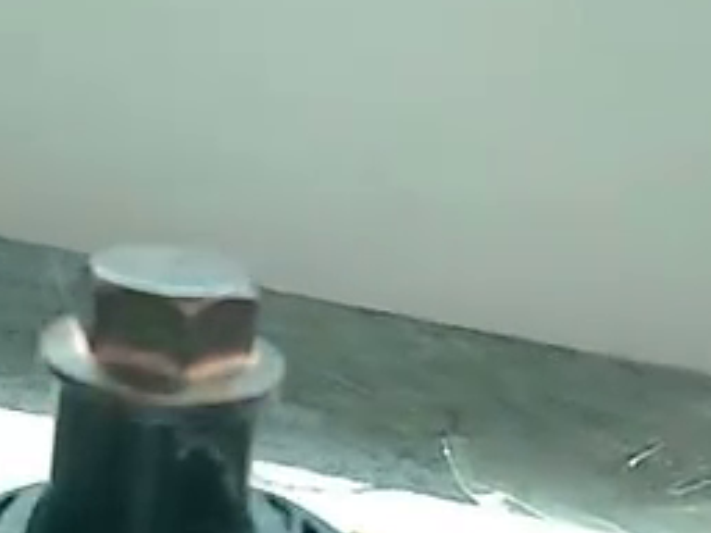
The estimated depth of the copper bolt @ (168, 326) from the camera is 105 mm.
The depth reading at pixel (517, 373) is 473 mm.
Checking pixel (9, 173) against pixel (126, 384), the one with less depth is pixel (126, 384).
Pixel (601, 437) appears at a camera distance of 443 mm.
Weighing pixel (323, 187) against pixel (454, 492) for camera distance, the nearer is pixel (454, 492).
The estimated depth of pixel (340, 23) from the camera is 451 mm.
